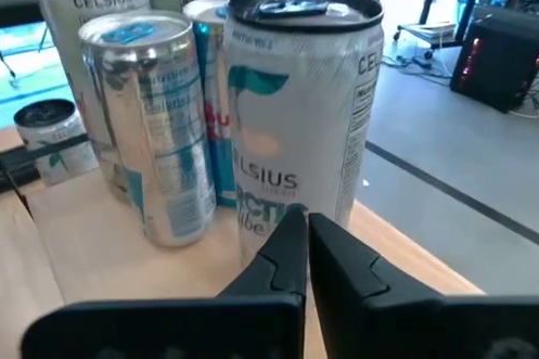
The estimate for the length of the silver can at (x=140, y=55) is 13.5 cm.
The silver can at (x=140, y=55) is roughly 4.7 cm across.
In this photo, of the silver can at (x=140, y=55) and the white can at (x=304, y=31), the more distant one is the silver can.
